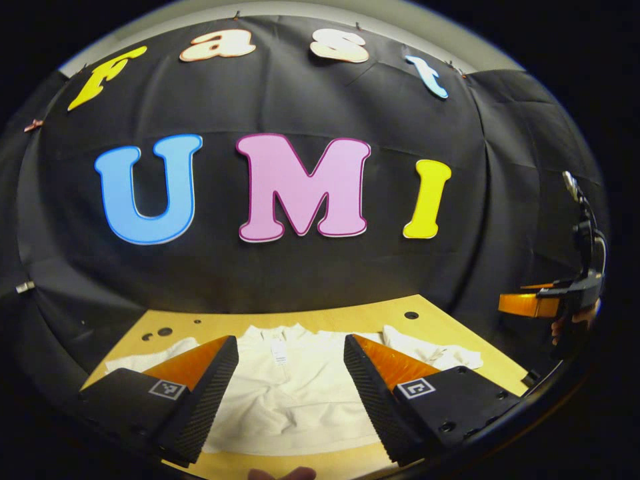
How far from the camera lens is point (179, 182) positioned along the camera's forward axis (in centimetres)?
41.3

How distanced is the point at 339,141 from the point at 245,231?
1.157 feet

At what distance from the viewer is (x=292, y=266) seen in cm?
60.2

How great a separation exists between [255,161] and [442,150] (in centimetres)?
58.2

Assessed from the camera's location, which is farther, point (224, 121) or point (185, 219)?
point (185, 219)

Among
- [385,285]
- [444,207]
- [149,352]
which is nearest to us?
[149,352]

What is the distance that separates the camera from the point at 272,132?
0.441 m

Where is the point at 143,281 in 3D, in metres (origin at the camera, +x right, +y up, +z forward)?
(-0.570, -0.154, 0.507)

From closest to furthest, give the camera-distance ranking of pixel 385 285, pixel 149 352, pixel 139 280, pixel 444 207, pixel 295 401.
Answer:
pixel 295 401, pixel 149 352, pixel 139 280, pixel 444 207, pixel 385 285

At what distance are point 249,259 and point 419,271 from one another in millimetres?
600

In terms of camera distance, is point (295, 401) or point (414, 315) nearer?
point (295, 401)

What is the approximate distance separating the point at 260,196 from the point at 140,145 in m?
0.364

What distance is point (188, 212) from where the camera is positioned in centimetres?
45.0

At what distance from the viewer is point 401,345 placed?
50.4 cm

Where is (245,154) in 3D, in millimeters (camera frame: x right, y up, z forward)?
(-166, 230, 440)

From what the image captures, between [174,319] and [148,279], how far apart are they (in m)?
0.200

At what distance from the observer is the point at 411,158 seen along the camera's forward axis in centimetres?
55.0

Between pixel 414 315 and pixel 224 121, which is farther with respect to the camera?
pixel 414 315

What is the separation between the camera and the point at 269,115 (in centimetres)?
42.3

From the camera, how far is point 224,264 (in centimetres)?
54.9

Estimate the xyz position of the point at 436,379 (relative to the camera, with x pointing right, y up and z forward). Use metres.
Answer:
(0.058, -0.072, 0.068)

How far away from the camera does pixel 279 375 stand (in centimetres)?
40.6

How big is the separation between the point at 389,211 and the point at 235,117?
0.504m
